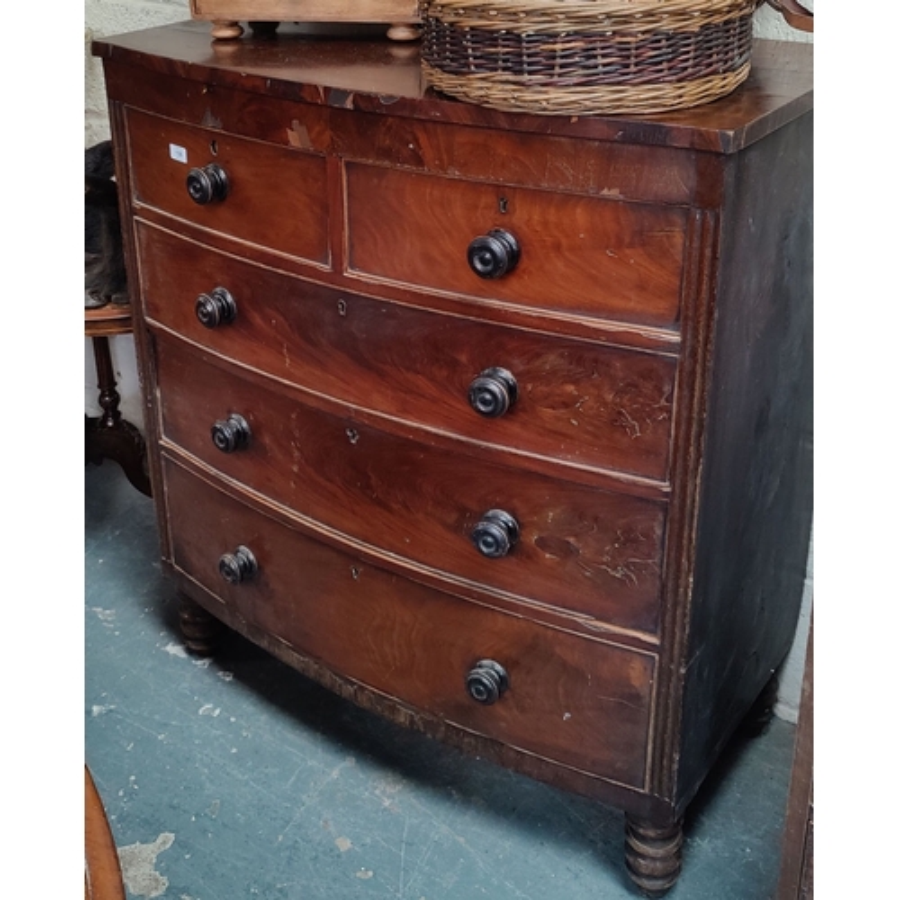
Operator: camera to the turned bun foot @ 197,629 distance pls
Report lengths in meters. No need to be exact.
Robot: The distance from the camera to the turned bun foot @ 197,629 is 3.3 metres.
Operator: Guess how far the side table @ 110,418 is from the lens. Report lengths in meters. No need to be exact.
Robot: Relative to the camera, the side table @ 110,418 sits at a depth of 3.7 metres.
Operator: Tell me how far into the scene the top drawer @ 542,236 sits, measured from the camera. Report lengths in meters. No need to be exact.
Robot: The top drawer @ 542,236 sits 2.3 metres from the camera.
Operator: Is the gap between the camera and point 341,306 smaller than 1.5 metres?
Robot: No.
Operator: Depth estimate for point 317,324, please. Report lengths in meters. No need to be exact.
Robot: Point 317,324 sits 2.6 metres from the camera.
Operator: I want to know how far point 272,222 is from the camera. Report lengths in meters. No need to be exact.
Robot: From the viewpoint of this photo, point 272,222 is 2.6 metres away.
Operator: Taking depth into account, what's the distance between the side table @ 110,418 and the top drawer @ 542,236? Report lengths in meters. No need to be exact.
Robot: The estimated distance from the top drawer @ 542,236 to the side table @ 110,418 is 1.6 metres.
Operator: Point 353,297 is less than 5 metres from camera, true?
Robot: Yes.
